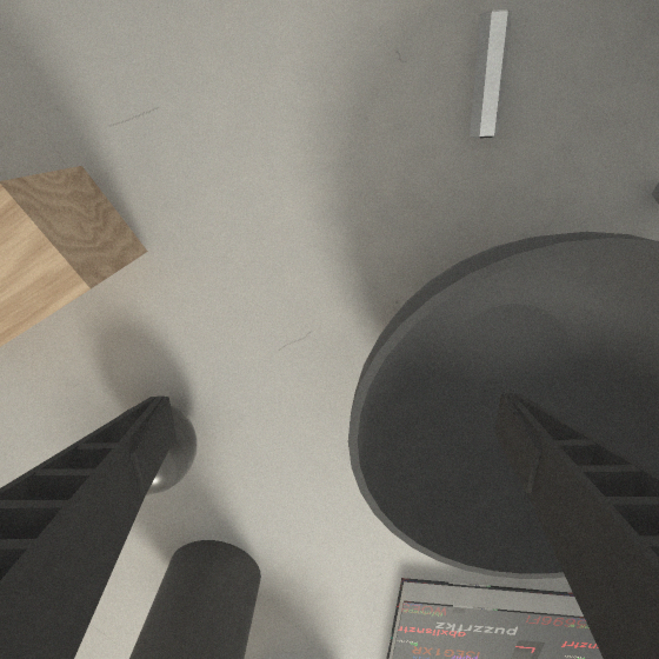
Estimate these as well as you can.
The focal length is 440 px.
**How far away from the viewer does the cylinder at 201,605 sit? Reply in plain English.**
About 21.7 centimetres.

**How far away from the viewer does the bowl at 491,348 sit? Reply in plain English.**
About 18.1 centimetres.

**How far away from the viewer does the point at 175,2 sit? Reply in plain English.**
About 13.8 centimetres.

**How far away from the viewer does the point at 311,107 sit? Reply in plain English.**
About 14.9 centimetres.

